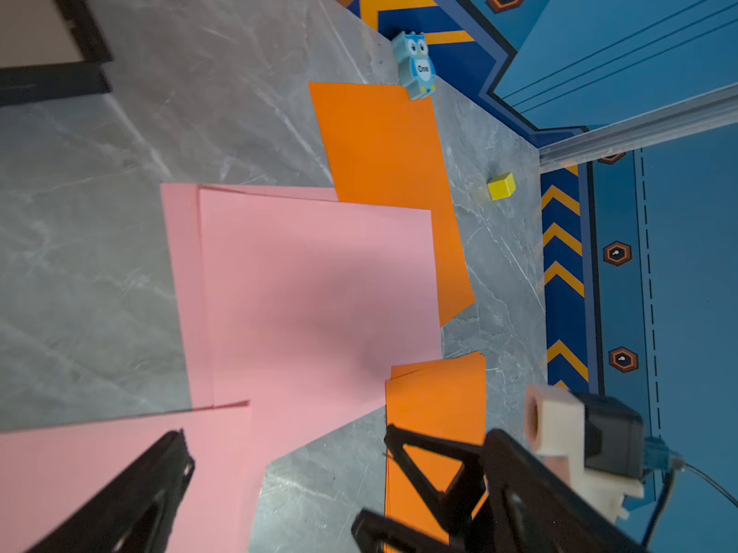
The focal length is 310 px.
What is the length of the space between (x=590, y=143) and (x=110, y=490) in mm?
873

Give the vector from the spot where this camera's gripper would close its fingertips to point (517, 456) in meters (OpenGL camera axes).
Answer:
(0.050, 0.003, 0.006)

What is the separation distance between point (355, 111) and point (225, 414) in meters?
0.308

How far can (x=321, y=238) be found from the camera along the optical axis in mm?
300

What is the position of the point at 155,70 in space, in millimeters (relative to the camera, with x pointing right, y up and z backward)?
(-154, 139, -206)

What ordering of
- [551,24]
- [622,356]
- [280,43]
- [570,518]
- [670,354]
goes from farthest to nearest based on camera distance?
[622,356], [670,354], [551,24], [280,43], [570,518]

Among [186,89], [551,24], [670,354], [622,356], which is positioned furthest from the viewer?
[622,356]

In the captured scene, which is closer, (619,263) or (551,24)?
(551,24)

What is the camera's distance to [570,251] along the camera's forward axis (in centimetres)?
74.0

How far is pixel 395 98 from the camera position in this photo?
386 millimetres

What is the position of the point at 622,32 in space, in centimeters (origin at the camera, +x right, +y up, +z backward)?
(32.6, 29.6, -43.6)

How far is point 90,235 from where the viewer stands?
0.177 metres

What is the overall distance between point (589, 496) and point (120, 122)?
1.132 ft

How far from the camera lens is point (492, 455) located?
0.344ft

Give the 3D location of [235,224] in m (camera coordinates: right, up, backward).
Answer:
(-0.109, 0.039, -0.241)

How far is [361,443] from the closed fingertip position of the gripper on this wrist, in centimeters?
25.9

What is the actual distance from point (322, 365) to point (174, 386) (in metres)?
0.128

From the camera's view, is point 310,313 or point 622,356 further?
point 622,356

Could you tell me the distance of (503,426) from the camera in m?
0.546

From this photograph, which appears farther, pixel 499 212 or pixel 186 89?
pixel 499 212

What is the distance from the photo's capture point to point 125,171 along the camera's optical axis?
19.1cm

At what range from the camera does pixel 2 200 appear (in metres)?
0.151

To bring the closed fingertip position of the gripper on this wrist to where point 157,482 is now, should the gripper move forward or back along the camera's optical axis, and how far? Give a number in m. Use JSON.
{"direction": "back", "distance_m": 0.022}

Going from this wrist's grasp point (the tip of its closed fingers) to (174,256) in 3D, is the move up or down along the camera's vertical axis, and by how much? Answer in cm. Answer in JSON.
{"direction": "up", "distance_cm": 6.2}

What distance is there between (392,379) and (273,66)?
1.065ft

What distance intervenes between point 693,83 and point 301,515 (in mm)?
812

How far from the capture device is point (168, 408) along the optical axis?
20.5cm
